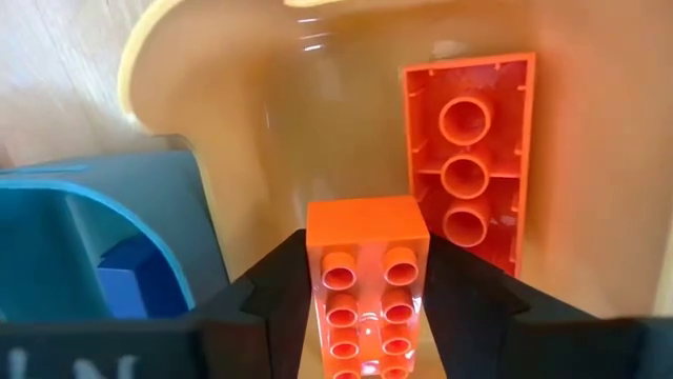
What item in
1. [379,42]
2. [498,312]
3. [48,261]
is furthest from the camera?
[48,261]

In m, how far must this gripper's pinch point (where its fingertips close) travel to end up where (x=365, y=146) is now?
0.035

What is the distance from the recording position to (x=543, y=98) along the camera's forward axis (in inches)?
4.10

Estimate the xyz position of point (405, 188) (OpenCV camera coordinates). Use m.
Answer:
(0.026, 0.001, 0.124)

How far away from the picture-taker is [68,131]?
0.141 meters

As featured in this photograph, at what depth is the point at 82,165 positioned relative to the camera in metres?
0.111

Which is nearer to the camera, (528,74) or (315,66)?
(528,74)

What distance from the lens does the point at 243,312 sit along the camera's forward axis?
58 millimetres

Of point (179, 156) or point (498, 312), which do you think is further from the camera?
point (179, 156)

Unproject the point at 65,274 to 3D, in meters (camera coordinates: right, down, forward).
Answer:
(-0.126, 0.041, 0.158)

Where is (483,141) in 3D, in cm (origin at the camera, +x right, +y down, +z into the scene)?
(4.2, -1.3, 9.6)

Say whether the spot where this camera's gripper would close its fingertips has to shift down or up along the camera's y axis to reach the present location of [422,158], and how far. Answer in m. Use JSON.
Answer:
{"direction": "up", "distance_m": 0.027}

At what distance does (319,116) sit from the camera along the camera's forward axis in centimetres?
12.2

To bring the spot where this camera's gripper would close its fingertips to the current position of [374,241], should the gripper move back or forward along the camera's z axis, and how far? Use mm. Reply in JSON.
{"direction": "back", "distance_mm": 23}

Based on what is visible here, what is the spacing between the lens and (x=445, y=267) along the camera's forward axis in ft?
0.271

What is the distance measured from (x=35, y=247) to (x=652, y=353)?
7.80 inches

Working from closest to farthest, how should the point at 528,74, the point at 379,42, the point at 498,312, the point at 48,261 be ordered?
the point at 498,312 < the point at 528,74 < the point at 379,42 < the point at 48,261

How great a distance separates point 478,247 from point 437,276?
0.082ft

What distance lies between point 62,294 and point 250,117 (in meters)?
0.129

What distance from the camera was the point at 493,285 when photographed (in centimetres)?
6.8

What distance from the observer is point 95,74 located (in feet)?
0.427

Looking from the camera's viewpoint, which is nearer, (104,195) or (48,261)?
(104,195)

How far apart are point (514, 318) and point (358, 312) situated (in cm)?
4.5

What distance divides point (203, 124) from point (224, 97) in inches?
0.52

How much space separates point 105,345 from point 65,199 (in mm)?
155

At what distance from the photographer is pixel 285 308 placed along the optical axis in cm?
6.6

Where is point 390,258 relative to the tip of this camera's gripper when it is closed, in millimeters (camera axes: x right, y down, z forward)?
(3, -1, -24)
